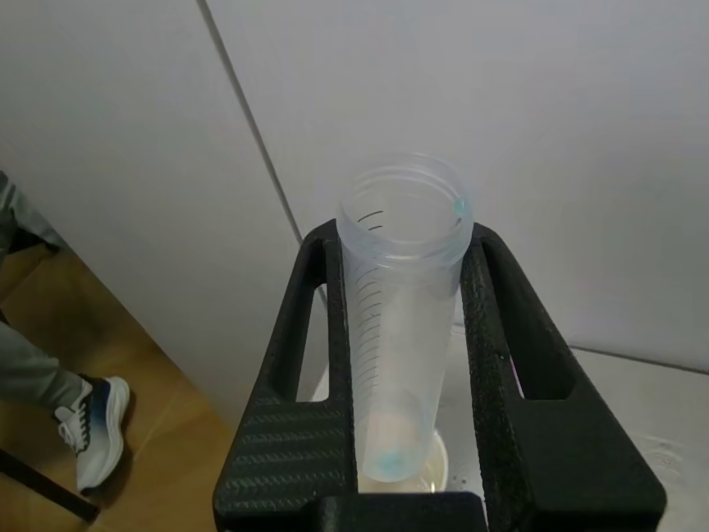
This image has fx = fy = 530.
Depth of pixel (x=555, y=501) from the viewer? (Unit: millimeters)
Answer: 65
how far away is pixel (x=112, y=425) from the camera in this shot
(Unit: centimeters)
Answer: 132.9
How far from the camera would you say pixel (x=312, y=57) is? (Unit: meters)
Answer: 0.323
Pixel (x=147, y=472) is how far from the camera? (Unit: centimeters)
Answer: 130.8
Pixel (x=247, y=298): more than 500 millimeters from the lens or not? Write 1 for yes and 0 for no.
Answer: 1
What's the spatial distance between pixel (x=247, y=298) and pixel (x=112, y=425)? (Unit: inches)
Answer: 35.0
